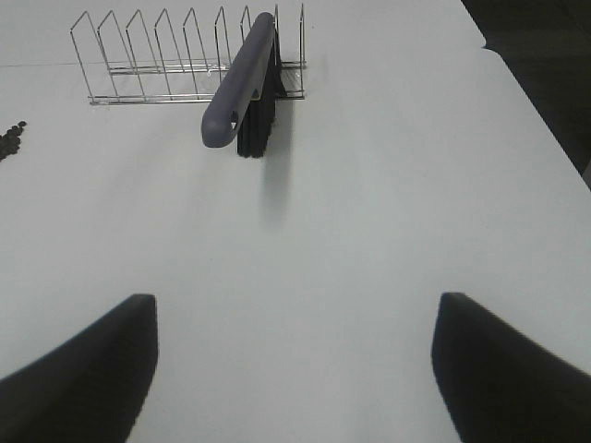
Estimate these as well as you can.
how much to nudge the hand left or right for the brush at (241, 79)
Roughly 1.8in left for the brush at (241, 79).

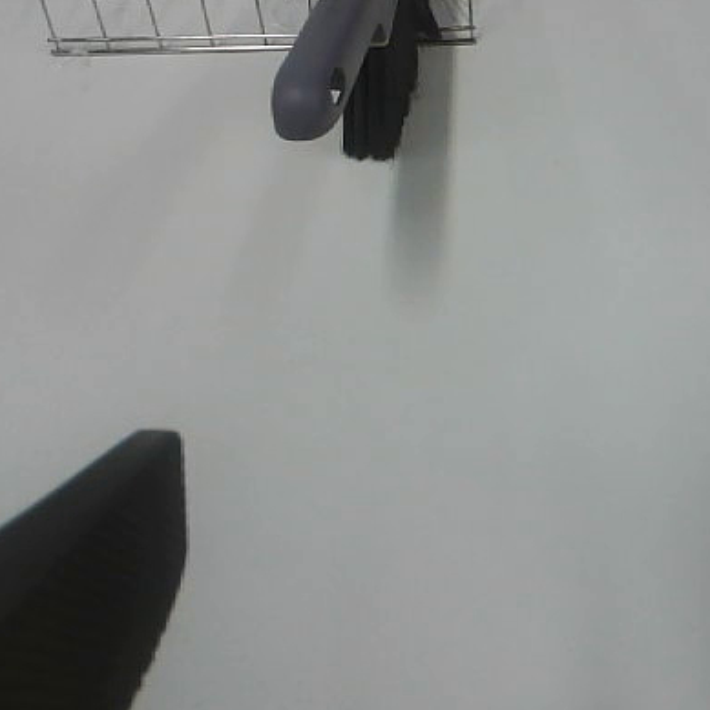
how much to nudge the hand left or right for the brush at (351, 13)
Roughly 1.8in left for the brush at (351, 13).

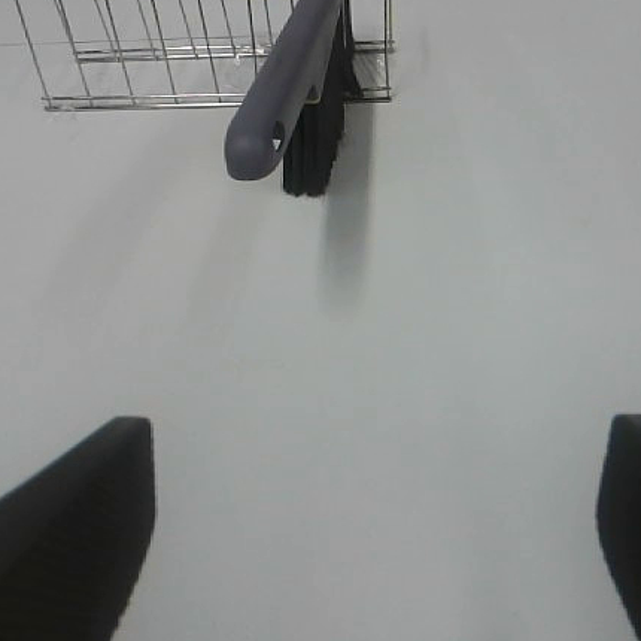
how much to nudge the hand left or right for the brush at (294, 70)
Roughly 1.7in left for the brush at (294, 70).

